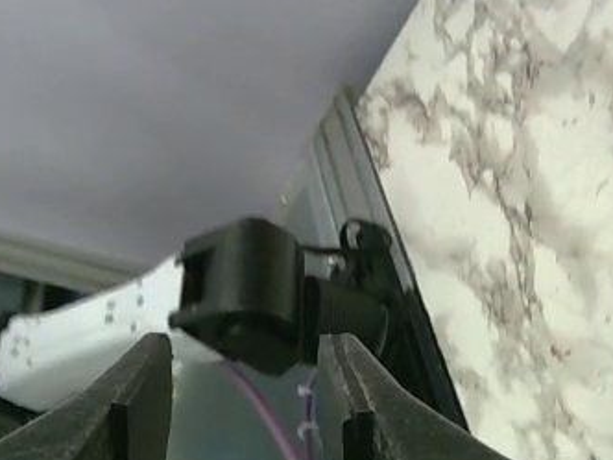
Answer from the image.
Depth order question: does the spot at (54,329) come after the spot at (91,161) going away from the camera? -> No
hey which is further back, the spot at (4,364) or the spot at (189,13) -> The spot at (189,13)
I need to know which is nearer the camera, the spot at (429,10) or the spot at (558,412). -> The spot at (558,412)
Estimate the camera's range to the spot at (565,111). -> 416mm
